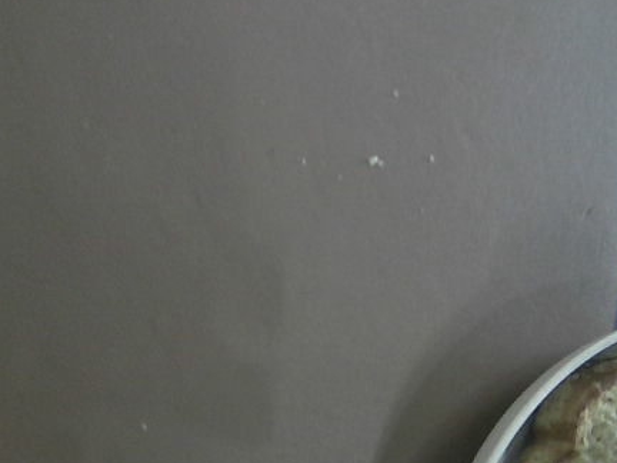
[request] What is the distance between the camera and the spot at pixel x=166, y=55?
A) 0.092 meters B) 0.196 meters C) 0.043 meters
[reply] B
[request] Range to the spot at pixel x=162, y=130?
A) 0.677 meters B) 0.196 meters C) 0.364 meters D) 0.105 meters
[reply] B
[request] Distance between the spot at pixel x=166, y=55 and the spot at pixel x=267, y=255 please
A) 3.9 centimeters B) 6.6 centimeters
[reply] B
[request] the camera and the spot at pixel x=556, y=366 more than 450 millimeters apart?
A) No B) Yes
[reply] A
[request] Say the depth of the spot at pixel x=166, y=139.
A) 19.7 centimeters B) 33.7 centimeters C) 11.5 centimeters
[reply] A
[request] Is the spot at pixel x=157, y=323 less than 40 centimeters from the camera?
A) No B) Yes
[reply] B
